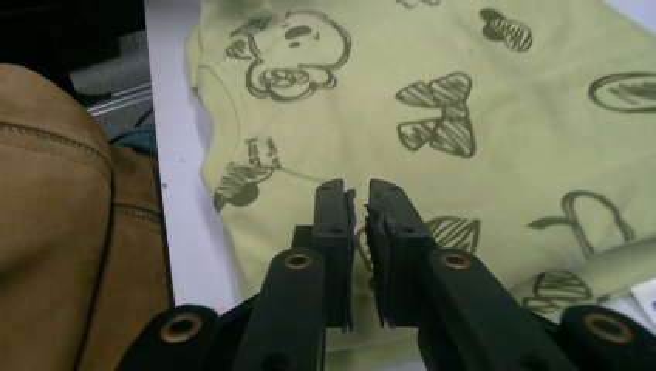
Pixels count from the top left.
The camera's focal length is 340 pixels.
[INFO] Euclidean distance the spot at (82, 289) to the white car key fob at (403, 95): not visible
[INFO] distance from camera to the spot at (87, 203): 0.153 metres
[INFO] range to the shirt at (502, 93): 0.160 metres
